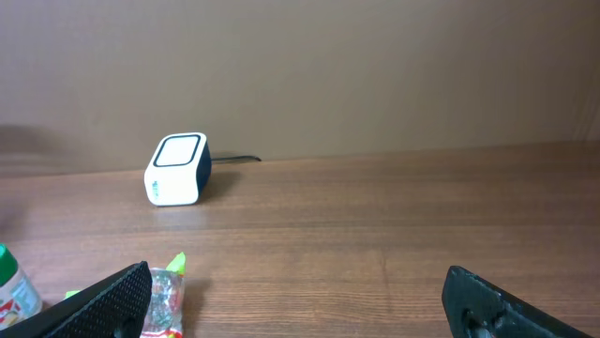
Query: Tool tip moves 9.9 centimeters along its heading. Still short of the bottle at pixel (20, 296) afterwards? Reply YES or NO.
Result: YES
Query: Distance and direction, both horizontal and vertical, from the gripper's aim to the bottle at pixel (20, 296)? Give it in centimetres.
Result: Left by 28.1 centimeters, down by 17.3 centimeters
